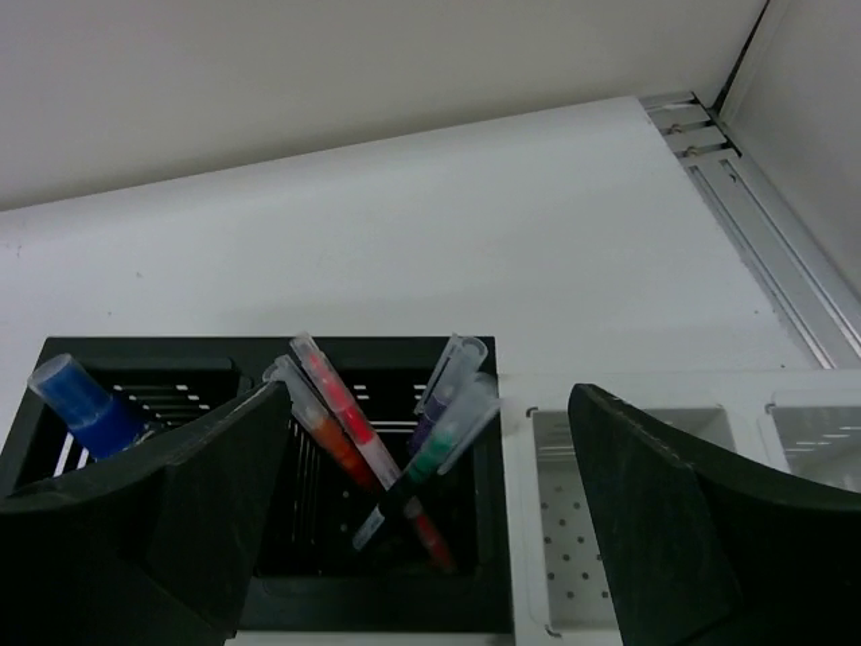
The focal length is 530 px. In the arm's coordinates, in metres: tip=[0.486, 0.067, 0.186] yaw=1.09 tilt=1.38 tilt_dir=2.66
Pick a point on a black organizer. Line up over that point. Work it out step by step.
Black organizer: pixel (310, 584)
Spot straight below the gripper: (429, 455)
Offset right in the picture ~ -0.039 m
Offset up in the picture ~ -0.045 m
Picture right, in the arm's axes = (cos(yaw), sin(yaw)) = (cos(1.09), sin(1.09)) = (0.462, 0.887)
Picture up, in the arm's axes = (-sin(yaw), cos(yaw)) = (-0.887, 0.462)
Move = offset right * picture right + offset up * picture up = -0.039 * (0.462, 0.887) + (-0.045) * (-0.887, 0.462) = (0.022, -0.055) m
New position = tip + move = (0.486, 0.067) + (0.022, -0.055) = (0.508, 0.012) m
Length of the move = sqrt(0.022**2 + (-0.055)**2) = 0.059 m
Lined up before moving (within 0.02 m)? 0.059 >= 0.02, so no
